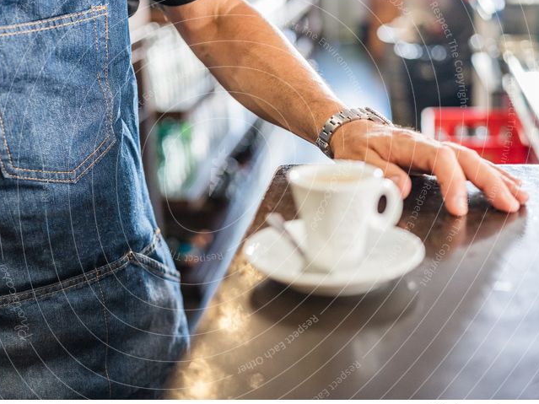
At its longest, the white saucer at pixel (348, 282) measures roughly 132 mm.
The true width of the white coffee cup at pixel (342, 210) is 81 mm.
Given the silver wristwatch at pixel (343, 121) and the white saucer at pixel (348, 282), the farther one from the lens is the silver wristwatch.
